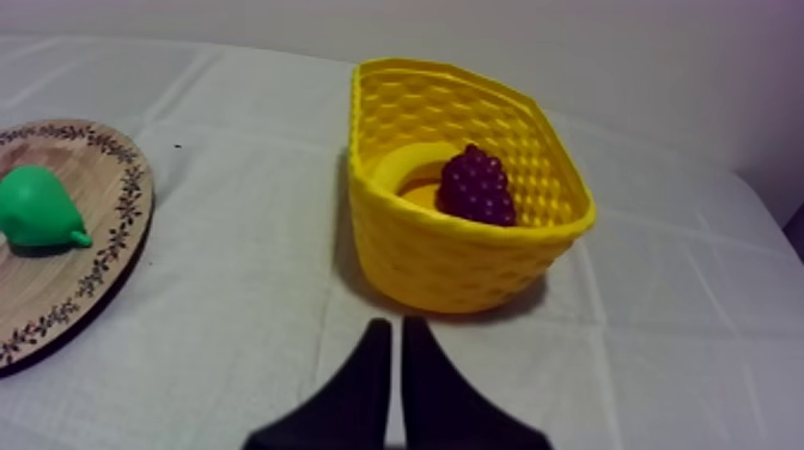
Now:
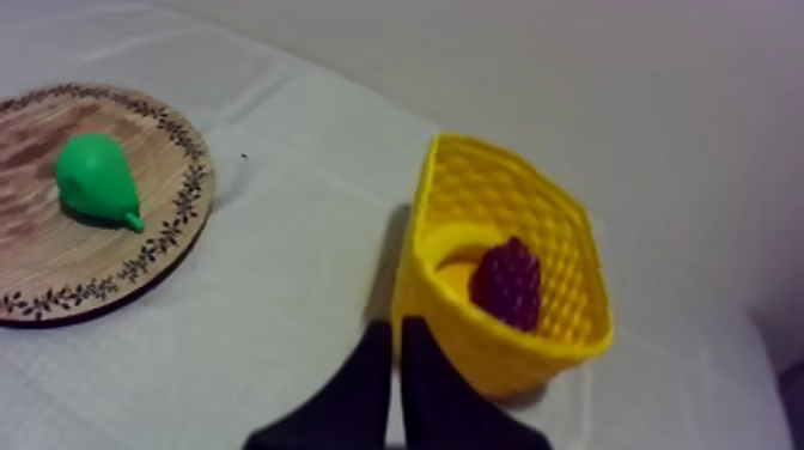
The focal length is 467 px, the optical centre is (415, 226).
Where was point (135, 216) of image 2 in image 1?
[81, 233]
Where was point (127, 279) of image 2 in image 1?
[85, 295]
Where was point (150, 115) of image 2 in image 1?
[78, 136]
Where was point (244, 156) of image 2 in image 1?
[178, 146]
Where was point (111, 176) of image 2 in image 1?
[47, 200]
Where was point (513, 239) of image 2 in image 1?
[469, 147]
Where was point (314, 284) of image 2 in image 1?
[274, 245]
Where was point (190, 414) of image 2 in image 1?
[179, 411]
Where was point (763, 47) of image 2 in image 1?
out of view
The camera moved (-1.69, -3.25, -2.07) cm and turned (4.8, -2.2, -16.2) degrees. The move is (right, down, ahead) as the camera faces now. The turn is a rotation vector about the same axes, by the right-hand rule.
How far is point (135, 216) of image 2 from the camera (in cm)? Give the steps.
Match in image 1: (81, 233)
Lens distortion: too large to triangulate
Estimated depth ≈ 32.2 cm
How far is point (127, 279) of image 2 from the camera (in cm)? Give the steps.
Match in image 1: (85, 295)
Lens distortion: too large to triangulate
Estimated depth ≈ 28.4 cm
